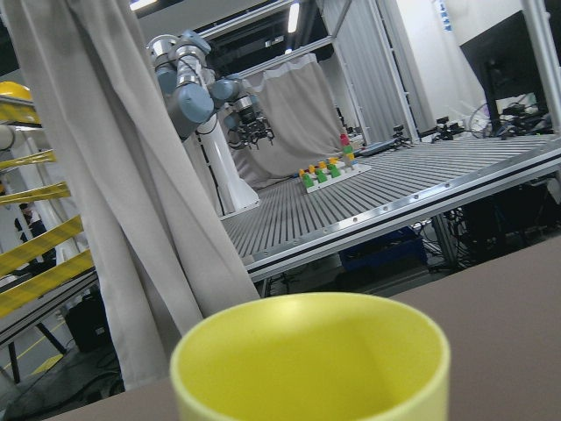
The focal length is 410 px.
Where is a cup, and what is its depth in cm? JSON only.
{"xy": [322, 355], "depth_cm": 15.2}
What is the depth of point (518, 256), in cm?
41.3
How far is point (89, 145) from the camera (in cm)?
89.6
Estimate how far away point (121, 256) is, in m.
0.96
